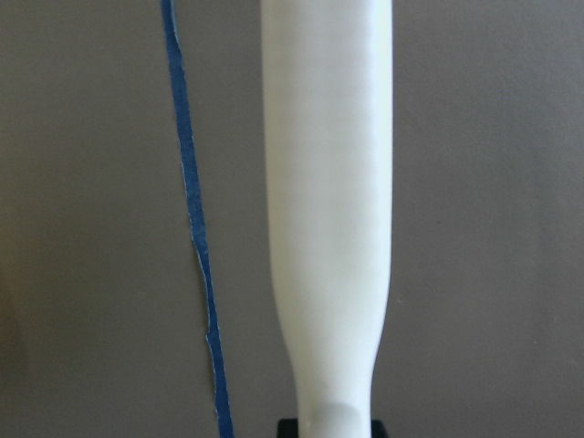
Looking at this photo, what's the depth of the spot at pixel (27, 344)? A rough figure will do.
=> 300 mm
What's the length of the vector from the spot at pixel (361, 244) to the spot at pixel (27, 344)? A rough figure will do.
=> 295 mm
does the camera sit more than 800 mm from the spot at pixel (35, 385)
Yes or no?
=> No
